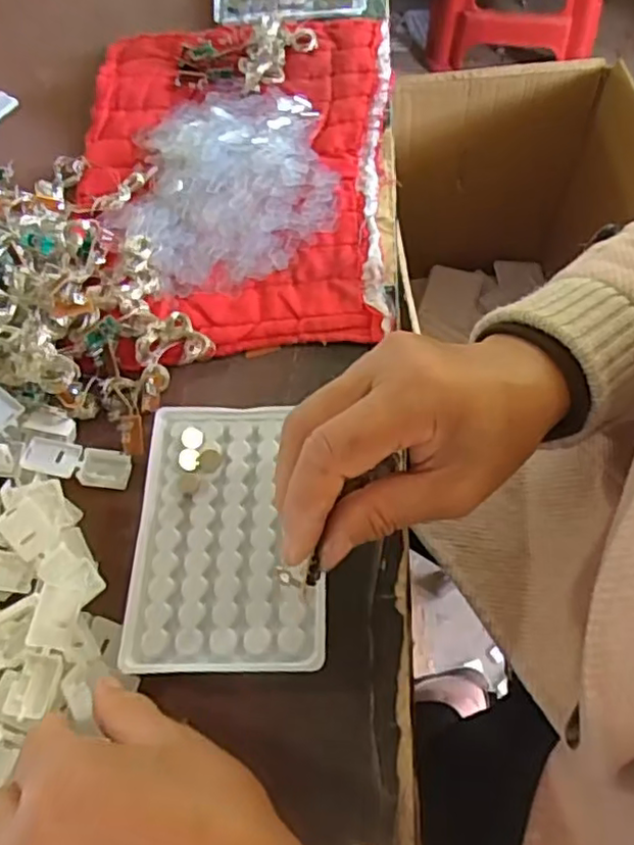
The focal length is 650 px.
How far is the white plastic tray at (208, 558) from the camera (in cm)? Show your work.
Edges: (222, 408), (222, 674)
Physical span: about 13.5 cm
Span in the image = 674 - 408 = 266 px
Distance = focal length * physical span / span in the image = 650 * 13.5 / 266 = 33.0 cm
